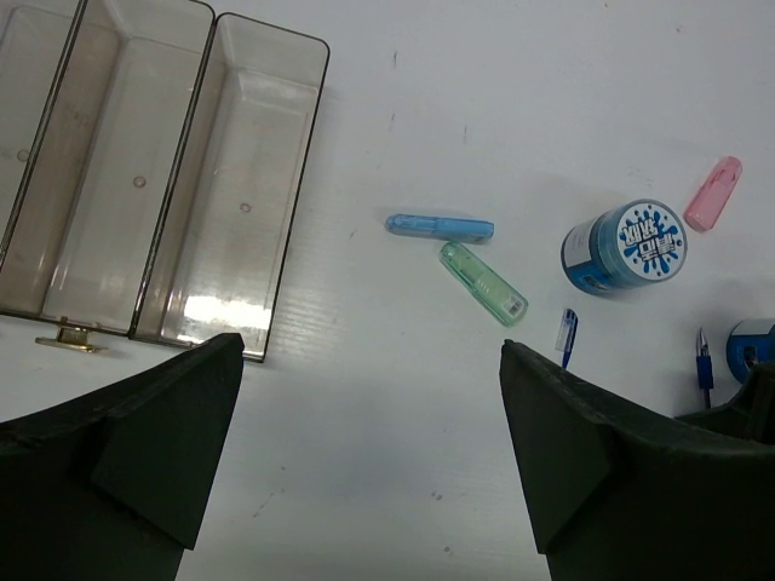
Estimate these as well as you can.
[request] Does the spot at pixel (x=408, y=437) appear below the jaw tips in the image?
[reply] yes
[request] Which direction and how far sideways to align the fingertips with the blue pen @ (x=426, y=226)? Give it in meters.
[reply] 0.035 right
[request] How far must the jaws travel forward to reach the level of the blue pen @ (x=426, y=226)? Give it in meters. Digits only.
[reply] 0.193
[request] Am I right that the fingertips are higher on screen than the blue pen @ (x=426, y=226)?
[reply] no
